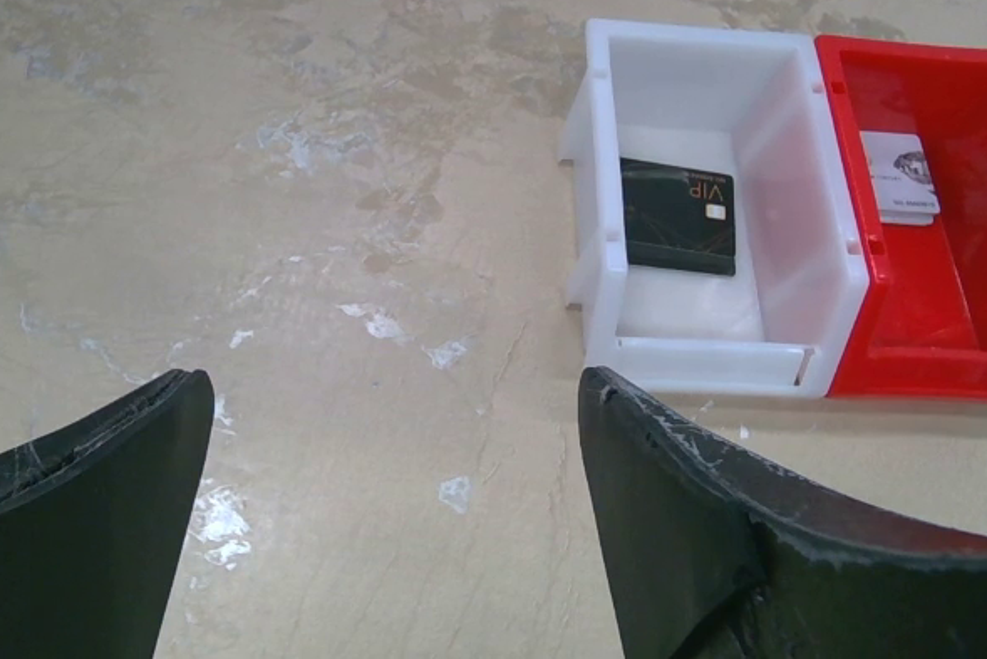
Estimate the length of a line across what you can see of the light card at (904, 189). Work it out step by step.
Physical size ≈ 5.8 cm
Endpoints: (891, 133), (913, 224)
Apparent size = sqrt((913 - 891)^2 + (224 - 133)^2) = 94 px
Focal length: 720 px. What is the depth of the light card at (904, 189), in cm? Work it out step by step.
Distance = focal length * physical size / apparent size = 720 * 5.8 / 94 = 44.4 cm
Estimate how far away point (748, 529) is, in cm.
7.2
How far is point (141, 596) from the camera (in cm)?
11.2
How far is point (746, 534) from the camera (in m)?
0.073
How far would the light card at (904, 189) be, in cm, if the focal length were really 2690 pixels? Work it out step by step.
Distance = focal length * physical size / apparent size = 2690 * 5.8 / 94 = 166.0 cm
